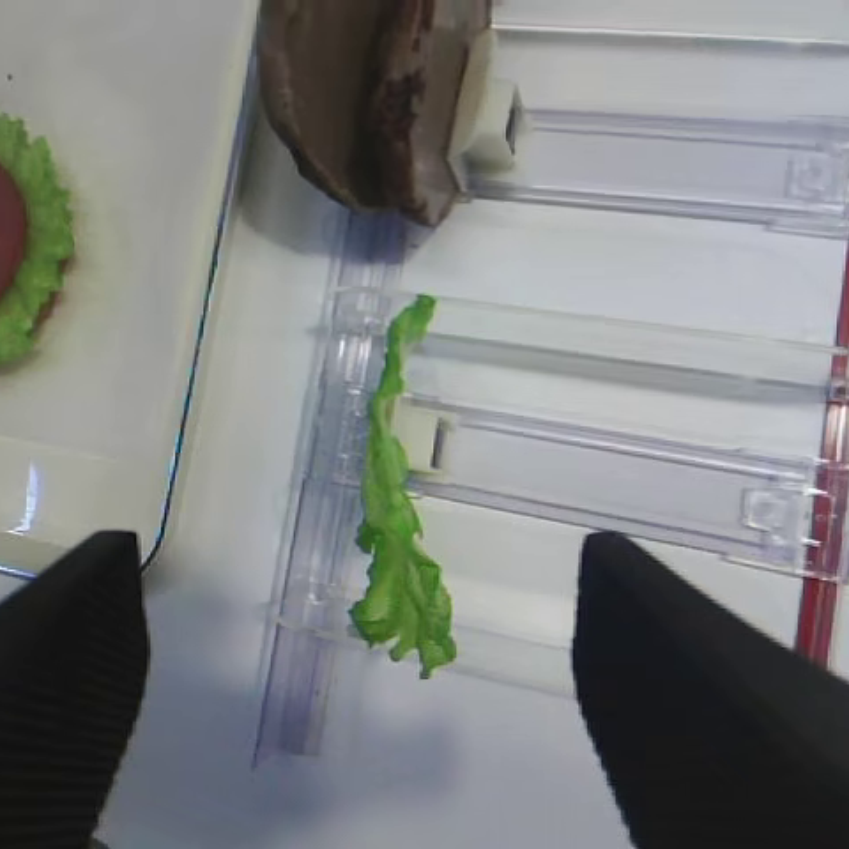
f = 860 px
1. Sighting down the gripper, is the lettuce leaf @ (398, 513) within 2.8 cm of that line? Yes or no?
No.
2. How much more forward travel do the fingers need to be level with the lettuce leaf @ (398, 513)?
Roughly 8.4 cm.
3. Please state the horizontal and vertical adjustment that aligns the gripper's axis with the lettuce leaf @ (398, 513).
Right 0.9 cm, down 3.8 cm.
